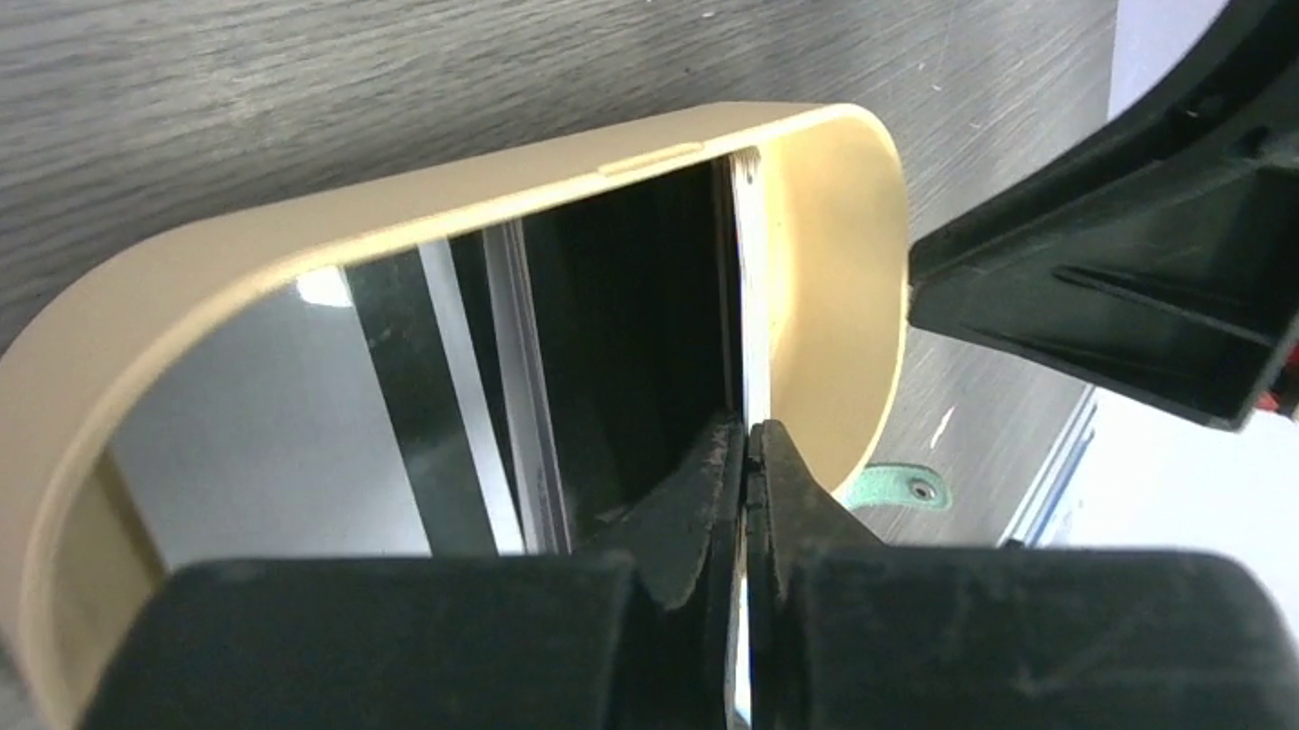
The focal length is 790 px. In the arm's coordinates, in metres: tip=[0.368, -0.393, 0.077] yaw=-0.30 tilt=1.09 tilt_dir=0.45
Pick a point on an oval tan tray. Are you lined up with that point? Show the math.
Oval tan tray: at (55, 425)
Where the gripper would land if lowered vertically: (592, 393)
Offset right in the picture ≈ -0.094 m
Offset up in the picture ≈ 0.024 m (measured parallel to the ground, though from here the point appears below the landing spot)
Picture right, in the arm's axes = (cos(yaw), sin(yaw)) = (cos(-0.30), sin(-0.30)) = (0.955, -0.296)
Picture up, in the arm's axes = (-sin(yaw), cos(yaw)) = (0.296, 0.955)
Move = offset right · picture right + offset up · picture up = -0.094 · (0.955, -0.296) + 0.024 · (0.296, 0.955) = (-0.083, 0.051) m
Target = tip + move = (0.368, -0.393) + (-0.083, 0.051) = (0.285, -0.342) m
Distance to move = √((-0.083)² + 0.051²) = 0.097 m
Lined up (within 0.02 m)? 0.097 ≥ 0.02, so no
